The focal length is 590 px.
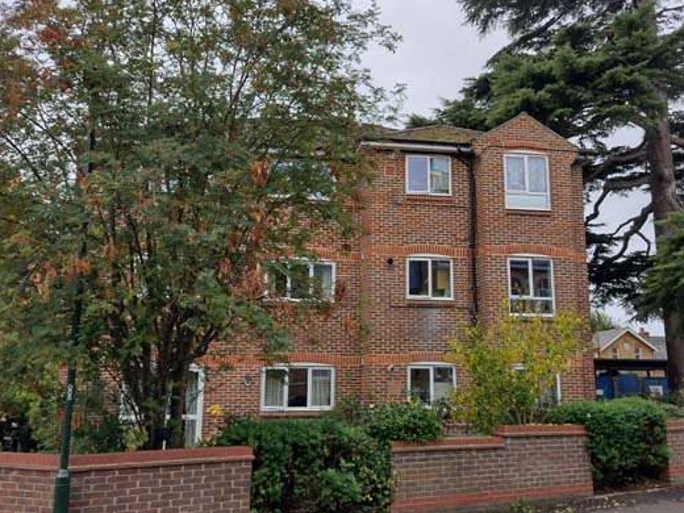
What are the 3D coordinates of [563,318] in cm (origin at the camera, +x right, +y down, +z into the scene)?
(390, 110, 1033)

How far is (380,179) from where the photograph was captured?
16954 mm

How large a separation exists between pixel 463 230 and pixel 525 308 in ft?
9.52

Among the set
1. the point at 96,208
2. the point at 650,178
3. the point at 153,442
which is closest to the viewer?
the point at 96,208

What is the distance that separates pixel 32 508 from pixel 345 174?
19.0ft

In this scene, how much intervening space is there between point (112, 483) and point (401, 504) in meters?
4.00

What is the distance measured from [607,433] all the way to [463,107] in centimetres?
1619

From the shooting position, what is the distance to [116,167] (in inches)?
263

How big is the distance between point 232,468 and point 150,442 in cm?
129

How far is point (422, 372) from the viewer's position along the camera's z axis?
16.2 meters

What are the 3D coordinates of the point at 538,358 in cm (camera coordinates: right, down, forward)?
(342, 177, 1021)

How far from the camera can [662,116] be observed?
18.4 m

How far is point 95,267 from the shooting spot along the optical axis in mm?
6767

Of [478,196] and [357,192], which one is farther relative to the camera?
[478,196]

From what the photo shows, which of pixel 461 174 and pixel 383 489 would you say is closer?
pixel 383 489

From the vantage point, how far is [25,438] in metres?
10.3

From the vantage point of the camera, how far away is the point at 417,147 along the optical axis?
1736 centimetres

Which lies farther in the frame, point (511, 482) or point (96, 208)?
point (511, 482)

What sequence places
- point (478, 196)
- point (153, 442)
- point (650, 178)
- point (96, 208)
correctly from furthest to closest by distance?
1. point (650, 178)
2. point (478, 196)
3. point (153, 442)
4. point (96, 208)

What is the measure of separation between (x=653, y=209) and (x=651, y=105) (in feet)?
15.3

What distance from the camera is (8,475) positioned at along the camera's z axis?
6.80 metres

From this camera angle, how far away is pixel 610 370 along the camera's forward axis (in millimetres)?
26960

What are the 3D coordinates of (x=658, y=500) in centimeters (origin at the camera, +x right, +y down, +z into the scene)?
(521, 402, 963)
